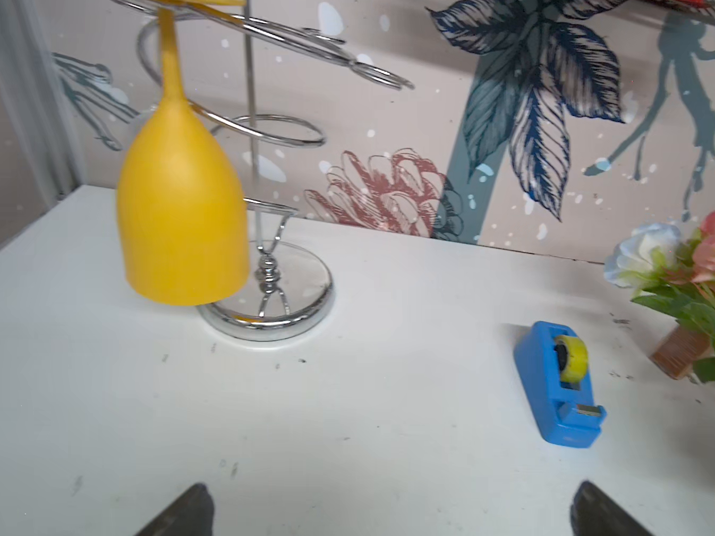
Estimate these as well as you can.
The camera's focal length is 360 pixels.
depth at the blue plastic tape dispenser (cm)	37.1
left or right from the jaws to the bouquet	right
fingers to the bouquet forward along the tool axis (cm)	22.8
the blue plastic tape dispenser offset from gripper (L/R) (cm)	16.9 to the right
